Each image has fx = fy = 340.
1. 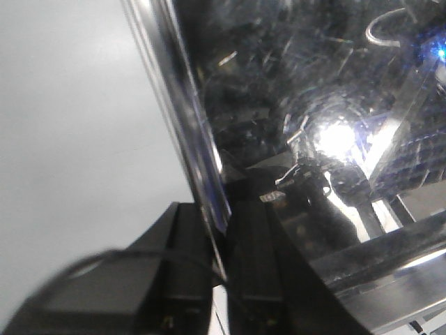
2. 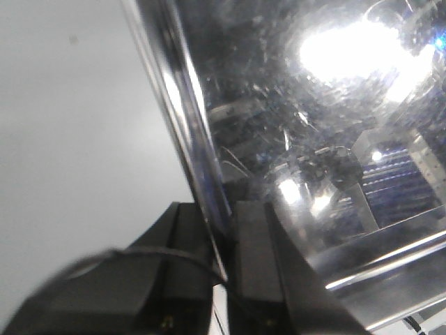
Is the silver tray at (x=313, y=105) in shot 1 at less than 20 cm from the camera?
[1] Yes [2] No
1
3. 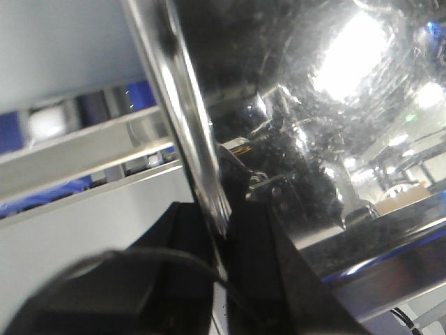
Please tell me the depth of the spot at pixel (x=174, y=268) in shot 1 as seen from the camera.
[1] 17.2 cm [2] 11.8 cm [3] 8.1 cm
3
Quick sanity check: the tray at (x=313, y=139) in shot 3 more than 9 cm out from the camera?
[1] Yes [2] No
1
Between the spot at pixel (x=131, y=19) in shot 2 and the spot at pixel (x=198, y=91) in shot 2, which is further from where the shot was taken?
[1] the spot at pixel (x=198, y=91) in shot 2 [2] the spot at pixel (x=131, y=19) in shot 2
2
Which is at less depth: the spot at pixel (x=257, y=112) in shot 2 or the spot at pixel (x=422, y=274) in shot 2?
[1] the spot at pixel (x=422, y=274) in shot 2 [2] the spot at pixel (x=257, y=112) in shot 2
2
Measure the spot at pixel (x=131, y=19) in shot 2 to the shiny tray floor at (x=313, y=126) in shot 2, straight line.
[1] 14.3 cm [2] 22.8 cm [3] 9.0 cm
2
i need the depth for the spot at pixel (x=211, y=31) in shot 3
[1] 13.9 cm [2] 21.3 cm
1
